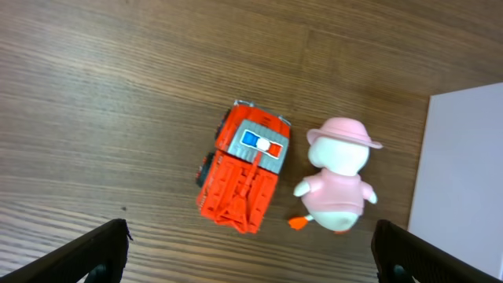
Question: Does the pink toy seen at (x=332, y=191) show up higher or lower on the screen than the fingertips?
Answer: The pink toy seen at (x=332, y=191) is higher in the camera image.

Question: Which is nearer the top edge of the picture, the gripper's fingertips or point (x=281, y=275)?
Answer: The gripper's fingertips are nearer the top of the picture than point (x=281, y=275).

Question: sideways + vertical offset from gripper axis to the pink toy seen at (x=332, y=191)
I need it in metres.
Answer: The in-plane displacement from the gripper axis to the pink toy seen at (x=332, y=191) amounts to 0.071 m right and 0.063 m down.

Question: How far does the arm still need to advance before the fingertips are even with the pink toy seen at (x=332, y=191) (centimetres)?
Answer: Roughly 10.9 cm ahead of the tips.

